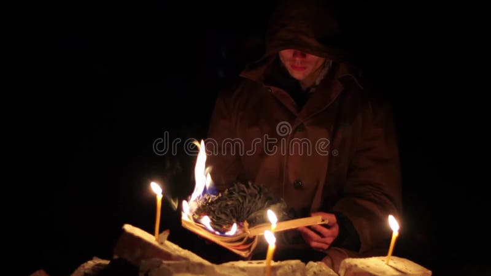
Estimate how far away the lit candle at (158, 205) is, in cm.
221.1
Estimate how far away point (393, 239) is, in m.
2.287
